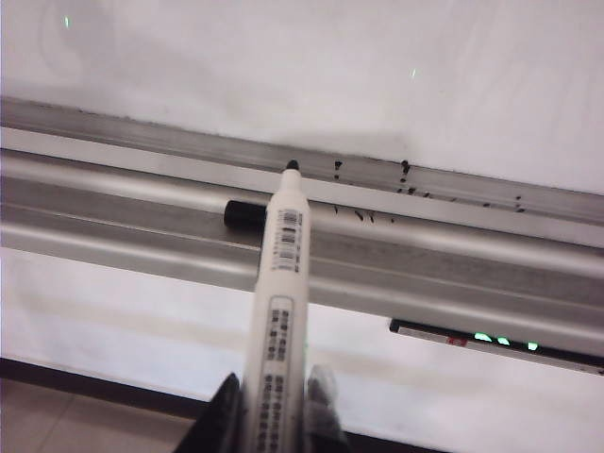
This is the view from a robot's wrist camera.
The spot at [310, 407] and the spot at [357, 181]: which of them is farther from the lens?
spot at [357, 181]
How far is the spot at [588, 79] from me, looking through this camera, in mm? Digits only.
194
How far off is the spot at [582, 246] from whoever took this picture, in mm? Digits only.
244
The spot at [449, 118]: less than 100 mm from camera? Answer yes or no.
No.
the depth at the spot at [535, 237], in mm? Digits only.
246
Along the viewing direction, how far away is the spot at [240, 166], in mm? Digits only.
251
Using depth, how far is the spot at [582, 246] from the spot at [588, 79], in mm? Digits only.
97
